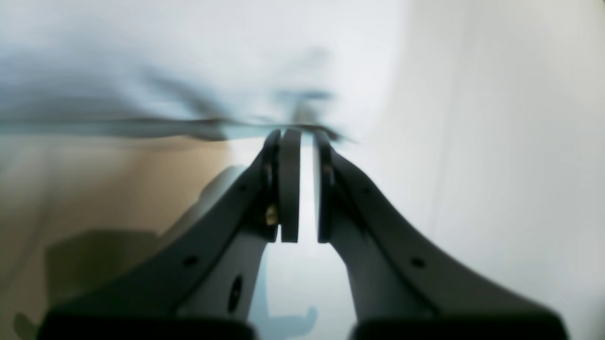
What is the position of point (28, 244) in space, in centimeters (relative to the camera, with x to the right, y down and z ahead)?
(-12.7, 3.4, 11.8)

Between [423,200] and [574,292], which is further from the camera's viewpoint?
[574,292]

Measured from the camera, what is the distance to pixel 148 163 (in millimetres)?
140

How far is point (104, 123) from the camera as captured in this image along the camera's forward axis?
13.2cm

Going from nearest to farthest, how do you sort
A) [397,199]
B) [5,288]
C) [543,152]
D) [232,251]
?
[232,251], [5,288], [397,199], [543,152]

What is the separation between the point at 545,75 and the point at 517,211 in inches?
7.16

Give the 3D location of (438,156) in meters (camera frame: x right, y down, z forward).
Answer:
(0.122, -0.013, 0.232)

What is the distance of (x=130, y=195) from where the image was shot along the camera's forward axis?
0.135m

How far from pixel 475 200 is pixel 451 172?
0.046 m

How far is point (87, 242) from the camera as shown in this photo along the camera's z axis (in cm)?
12.7

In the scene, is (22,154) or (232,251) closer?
(232,251)

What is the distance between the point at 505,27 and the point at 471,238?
0.777 ft

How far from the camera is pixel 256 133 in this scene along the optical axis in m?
0.165

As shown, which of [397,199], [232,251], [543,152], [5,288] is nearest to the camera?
[232,251]

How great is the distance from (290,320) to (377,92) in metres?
0.178

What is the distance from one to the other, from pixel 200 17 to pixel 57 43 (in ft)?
0.233

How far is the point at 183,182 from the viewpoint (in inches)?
5.77

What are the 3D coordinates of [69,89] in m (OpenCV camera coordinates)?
(-0.115, -0.040, 0.126)

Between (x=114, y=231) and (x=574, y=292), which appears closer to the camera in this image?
(x=114, y=231)

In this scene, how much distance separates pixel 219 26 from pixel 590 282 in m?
0.555

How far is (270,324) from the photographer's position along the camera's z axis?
0.163 m

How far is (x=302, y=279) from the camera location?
0.571 feet

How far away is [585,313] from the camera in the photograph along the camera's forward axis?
0.349 meters
